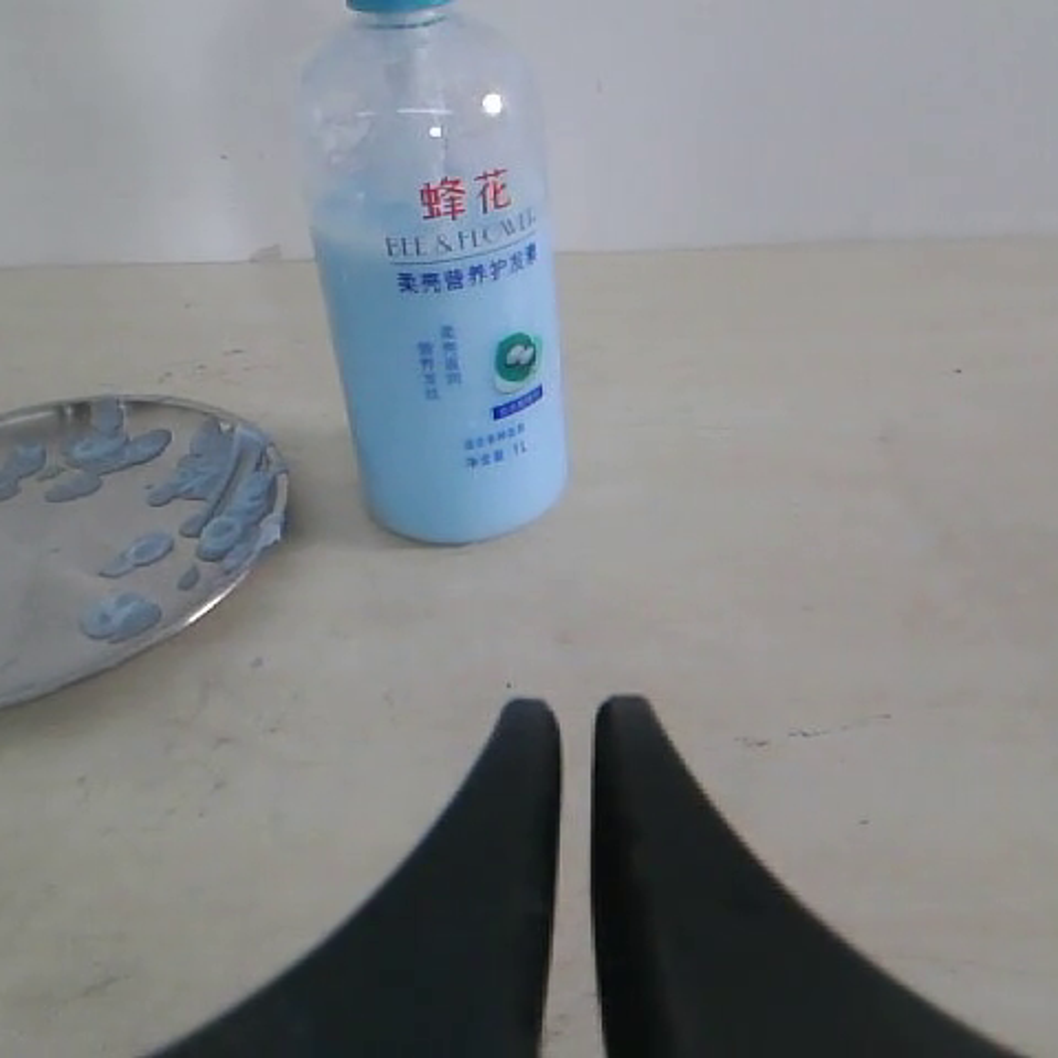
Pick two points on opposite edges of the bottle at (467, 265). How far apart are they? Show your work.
True size ≈ 8.4 cm
Opposite edges: (320, 280), (553, 257)
Apparent size = √((553 − 320)² + (280 − 257)²) = 234 px
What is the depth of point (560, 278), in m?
0.656
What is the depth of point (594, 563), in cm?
42.6
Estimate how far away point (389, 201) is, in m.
0.357
